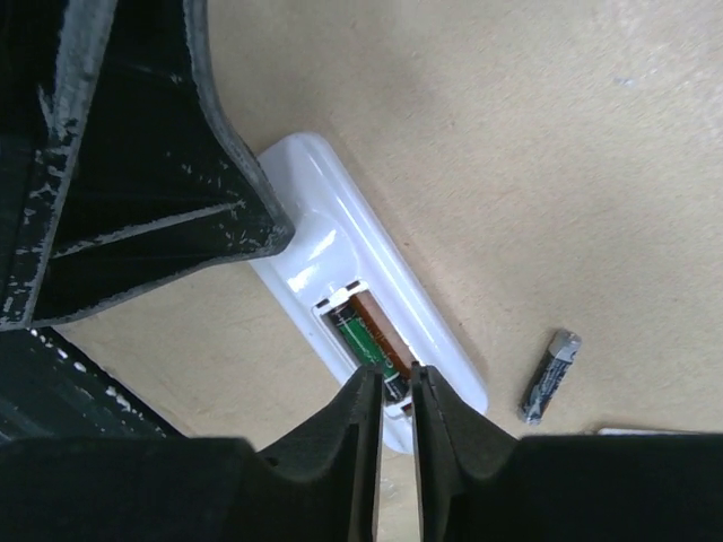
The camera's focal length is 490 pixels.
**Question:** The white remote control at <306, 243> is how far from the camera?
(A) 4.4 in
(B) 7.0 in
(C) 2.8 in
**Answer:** B

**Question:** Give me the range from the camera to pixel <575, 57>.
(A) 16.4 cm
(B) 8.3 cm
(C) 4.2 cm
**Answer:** A

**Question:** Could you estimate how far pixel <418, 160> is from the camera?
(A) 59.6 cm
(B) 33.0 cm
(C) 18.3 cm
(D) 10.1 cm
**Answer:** C

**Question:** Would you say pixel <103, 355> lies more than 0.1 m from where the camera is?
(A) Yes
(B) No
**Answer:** A

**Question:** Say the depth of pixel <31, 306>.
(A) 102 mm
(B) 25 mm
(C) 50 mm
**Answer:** A

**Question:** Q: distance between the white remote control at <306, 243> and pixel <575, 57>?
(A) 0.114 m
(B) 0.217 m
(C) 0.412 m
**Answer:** A

